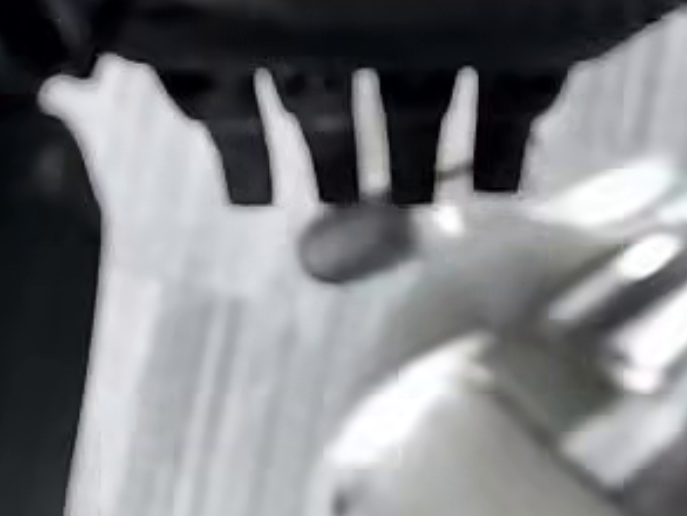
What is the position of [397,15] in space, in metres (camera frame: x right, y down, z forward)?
(0.005, -0.023, 0.066)

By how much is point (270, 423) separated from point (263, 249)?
165mm

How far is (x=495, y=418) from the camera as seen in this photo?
5.06 inches

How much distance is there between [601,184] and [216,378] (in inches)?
21.61

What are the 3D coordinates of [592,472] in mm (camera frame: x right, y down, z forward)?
(40, 35, 113)

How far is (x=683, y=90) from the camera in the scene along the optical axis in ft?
2.15

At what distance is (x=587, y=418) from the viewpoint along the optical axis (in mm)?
119

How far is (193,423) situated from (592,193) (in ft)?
1.89

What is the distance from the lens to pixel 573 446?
11.6 centimetres

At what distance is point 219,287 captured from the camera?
68.5cm

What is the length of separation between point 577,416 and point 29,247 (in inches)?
3.69

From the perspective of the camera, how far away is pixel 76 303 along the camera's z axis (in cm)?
7.0

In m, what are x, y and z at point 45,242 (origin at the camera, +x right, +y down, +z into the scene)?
(-0.026, -0.001, 0.064)

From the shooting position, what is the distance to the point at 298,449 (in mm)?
681

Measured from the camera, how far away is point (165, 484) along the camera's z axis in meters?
0.71

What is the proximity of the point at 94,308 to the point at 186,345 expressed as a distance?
638 mm

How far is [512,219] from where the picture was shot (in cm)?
18.6

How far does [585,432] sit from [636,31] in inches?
2.84
